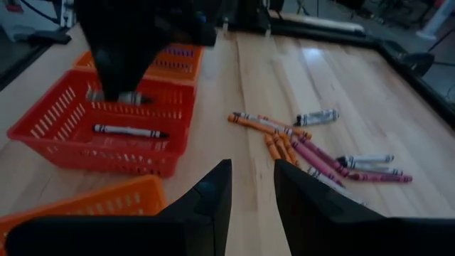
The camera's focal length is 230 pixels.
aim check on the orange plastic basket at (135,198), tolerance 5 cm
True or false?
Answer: false
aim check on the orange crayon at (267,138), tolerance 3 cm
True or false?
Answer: false
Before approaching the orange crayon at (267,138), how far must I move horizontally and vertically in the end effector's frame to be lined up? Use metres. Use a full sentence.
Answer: To center the orange crayon at (267,138) on the tool axis, the gripper moves 0.04 m to the right and 0.07 m down.
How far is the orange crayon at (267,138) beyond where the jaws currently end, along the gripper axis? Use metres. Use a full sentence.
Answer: The orange crayon at (267,138) lies ahead of the gripper tips, along the gripper axis, by 0.20 m.
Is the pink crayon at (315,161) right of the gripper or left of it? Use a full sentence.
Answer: Horizontally, the pink crayon at (315,161) is offset from the gripper to the right.
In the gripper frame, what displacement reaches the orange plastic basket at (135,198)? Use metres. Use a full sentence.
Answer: The TCP reaches the orange plastic basket at (135,198) after a tool-frame translation of 0.09 m to the left, 0.07 m down and 0.06 m forward.
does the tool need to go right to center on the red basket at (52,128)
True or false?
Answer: false
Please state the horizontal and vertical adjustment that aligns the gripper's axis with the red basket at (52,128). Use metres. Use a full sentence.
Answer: In the gripper's frame, pointing the fingers straight at the red basket at (52,128) calls for a shift of 0.20 m to the left and 0.03 m down.
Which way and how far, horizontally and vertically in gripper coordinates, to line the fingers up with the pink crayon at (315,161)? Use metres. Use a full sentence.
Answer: To line the gripper up with the pink crayon at (315,161) in its own frame, it should move 0.10 m to the right and 0.09 m down.
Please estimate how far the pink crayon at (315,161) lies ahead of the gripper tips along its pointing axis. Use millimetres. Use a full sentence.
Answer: The pink crayon at (315,161) lies ahead of the gripper tips, along the gripper axis, by 172 mm.
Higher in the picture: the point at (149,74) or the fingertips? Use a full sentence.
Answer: The point at (149,74) is higher in the picture.
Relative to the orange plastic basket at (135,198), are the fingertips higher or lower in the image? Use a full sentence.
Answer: The fingertips are higher in the image.
